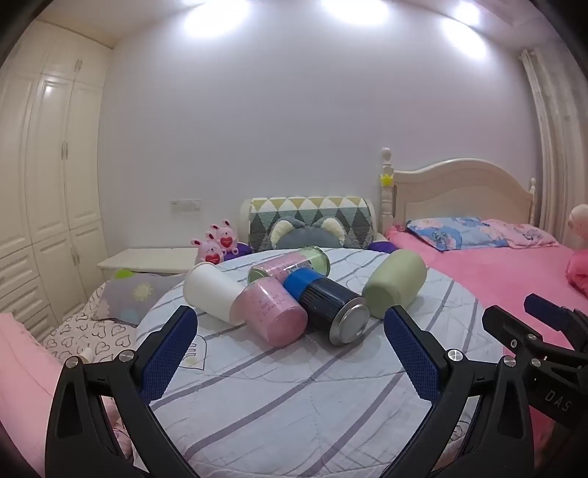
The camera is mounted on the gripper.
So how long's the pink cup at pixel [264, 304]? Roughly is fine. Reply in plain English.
The real-world length of the pink cup at pixel [264, 304] comes to approximately 0.09 m.
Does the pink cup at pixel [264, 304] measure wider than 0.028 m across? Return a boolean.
True
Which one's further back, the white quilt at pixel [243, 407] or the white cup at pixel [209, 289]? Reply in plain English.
Between the white cup at pixel [209, 289] and the white quilt, the one that lies farther from the camera is the white cup.
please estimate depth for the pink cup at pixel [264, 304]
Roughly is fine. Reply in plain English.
The pink cup at pixel [264, 304] is at a depth of 0.24 m.
